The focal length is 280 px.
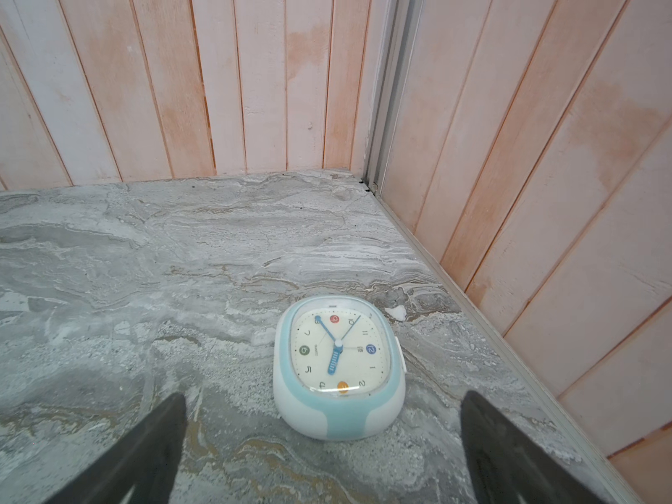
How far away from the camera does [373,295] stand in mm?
300

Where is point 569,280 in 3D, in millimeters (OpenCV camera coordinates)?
(210, 24, 266)

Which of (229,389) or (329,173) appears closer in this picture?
(229,389)

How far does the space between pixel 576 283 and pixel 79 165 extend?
614mm

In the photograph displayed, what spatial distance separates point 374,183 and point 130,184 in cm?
40.2

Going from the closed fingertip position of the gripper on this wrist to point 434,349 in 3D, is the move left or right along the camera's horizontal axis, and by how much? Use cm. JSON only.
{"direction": "right", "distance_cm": 9.3}

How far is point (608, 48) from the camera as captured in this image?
221 millimetres

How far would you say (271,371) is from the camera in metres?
0.23

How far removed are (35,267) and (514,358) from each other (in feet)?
1.68

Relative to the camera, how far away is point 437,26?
366 millimetres

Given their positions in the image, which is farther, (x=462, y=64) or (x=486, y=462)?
(x=462, y=64)

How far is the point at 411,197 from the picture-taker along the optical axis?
464 millimetres

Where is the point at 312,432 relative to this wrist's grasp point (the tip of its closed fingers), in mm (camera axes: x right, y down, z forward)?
(-9, 60, 88)

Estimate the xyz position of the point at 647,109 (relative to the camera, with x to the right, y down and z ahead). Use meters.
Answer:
(0.217, -0.093, 0.207)

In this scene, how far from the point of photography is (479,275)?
0.36 m

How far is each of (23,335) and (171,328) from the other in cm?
11.7

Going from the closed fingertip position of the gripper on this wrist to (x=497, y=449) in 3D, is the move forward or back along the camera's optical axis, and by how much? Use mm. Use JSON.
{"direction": "back", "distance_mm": 17}

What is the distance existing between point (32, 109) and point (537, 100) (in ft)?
1.90

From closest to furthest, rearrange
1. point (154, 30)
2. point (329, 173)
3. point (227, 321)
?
point (227, 321)
point (154, 30)
point (329, 173)

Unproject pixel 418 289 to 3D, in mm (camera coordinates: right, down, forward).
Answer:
(88, 38, 313)

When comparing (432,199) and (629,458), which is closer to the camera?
(629,458)

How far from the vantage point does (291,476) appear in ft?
0.59

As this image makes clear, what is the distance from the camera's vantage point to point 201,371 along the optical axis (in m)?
0.22

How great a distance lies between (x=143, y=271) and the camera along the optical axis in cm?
28.9

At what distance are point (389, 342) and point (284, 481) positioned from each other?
0.350 feet

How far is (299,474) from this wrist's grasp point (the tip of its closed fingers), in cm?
12.1

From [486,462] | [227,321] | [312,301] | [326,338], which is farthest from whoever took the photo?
[227,321]
